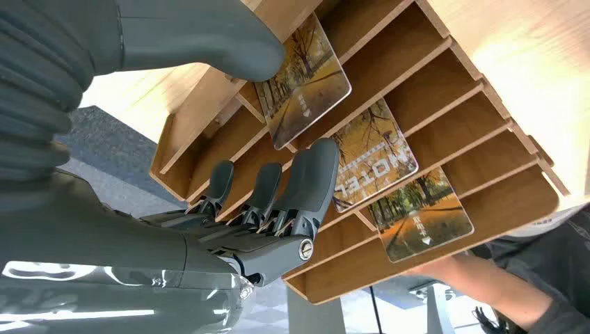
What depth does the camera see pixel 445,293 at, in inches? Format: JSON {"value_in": 39.4}
